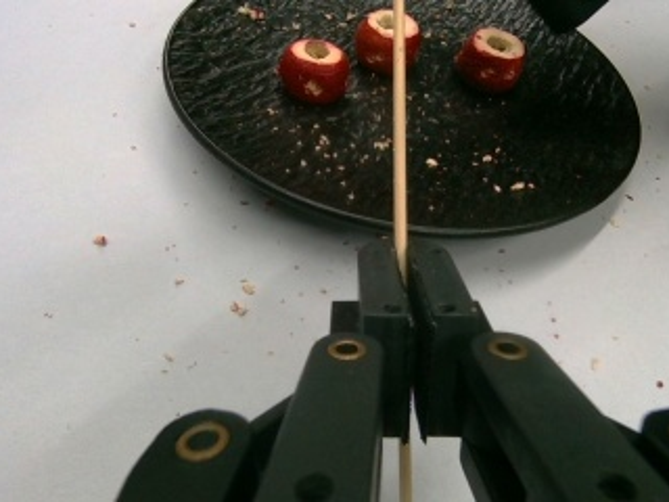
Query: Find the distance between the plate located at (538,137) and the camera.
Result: 7.6 in.
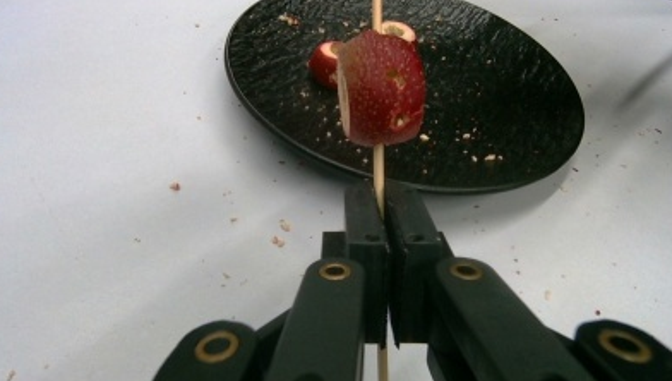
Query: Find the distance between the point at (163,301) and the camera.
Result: 5.3 in.
